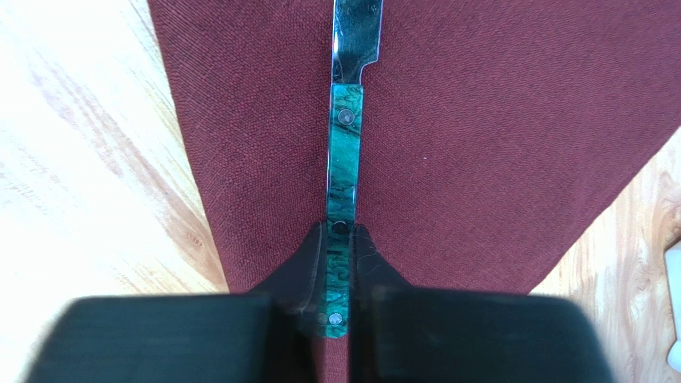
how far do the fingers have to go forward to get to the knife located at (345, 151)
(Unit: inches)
0.6
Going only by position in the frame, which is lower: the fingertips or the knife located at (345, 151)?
the fingertips
